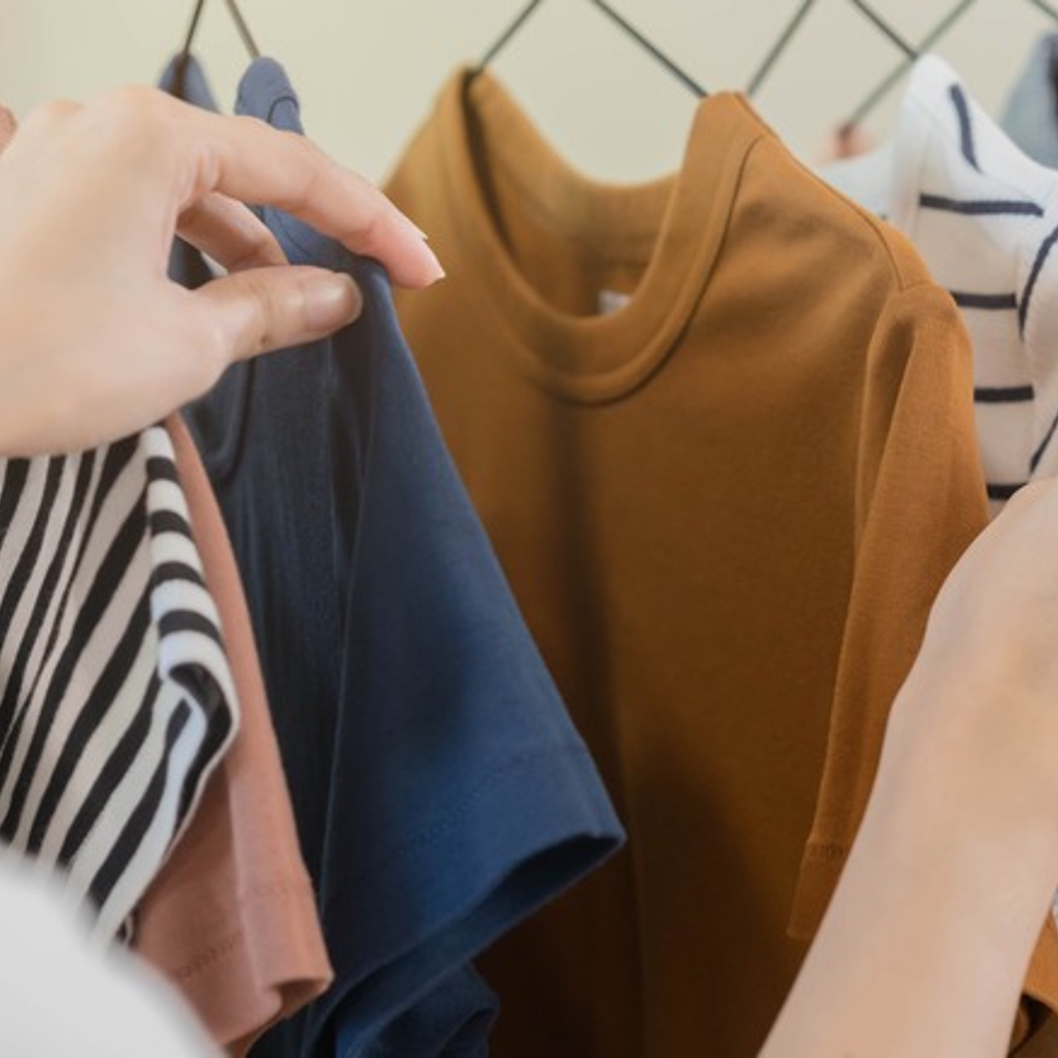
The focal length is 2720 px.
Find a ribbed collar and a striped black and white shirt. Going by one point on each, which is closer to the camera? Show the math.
Ribbed collar: pixel (597, 225), depth: about 125.8 cm
Striped black and white shirt: pixel (54, 588), depth: about 93.1 cm
Compare the depths: 93.1 < 125.8
Answer: striped black and white shirt
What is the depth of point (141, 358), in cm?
89.1
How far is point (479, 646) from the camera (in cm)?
94.3
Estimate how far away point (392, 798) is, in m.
0.949
